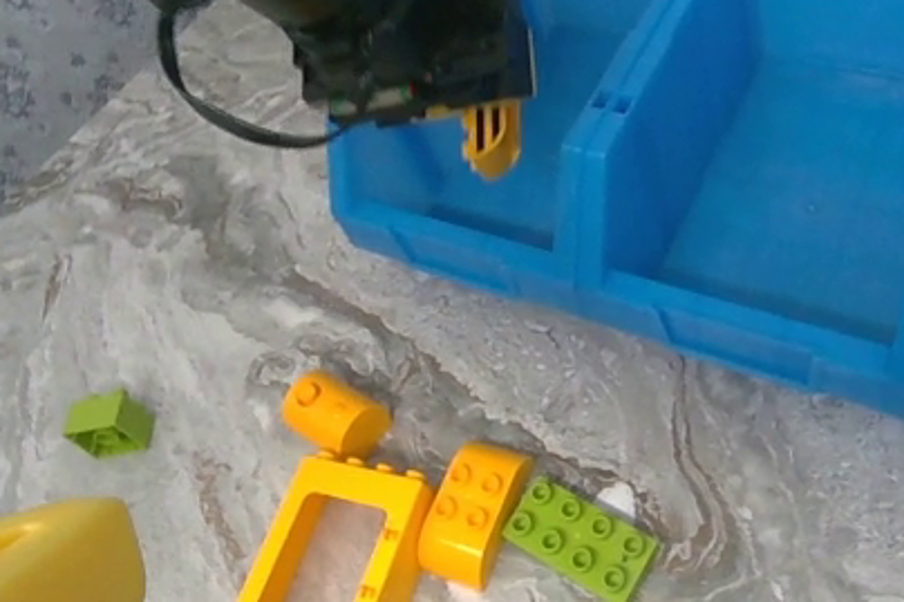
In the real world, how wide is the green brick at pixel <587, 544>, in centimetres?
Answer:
3
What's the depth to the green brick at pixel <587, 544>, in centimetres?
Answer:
38
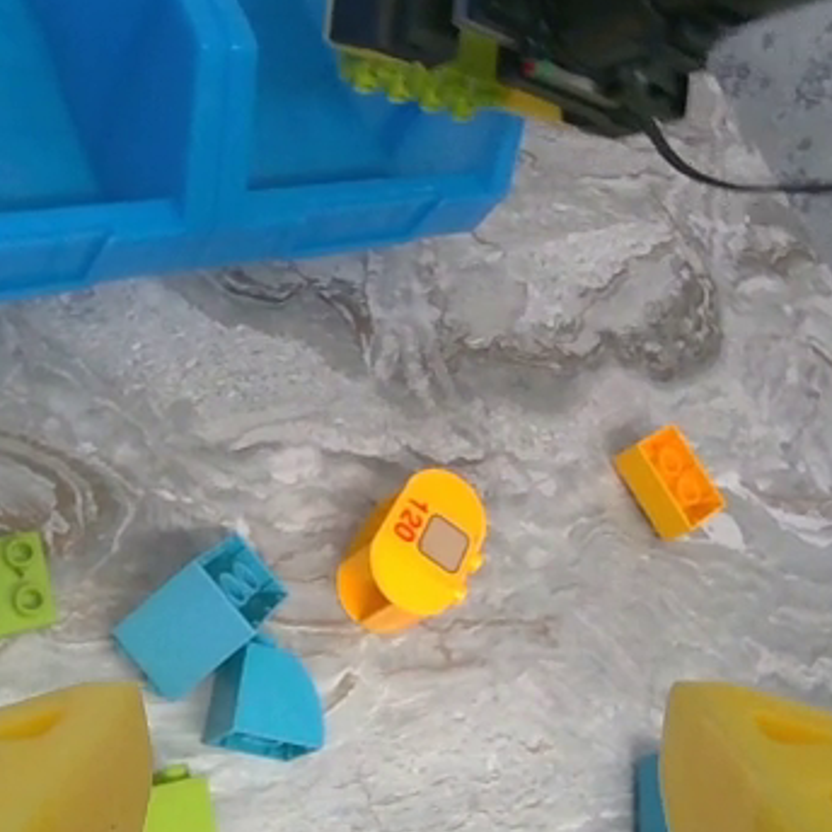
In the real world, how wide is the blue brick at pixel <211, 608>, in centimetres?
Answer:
3
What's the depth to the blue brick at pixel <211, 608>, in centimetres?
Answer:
31
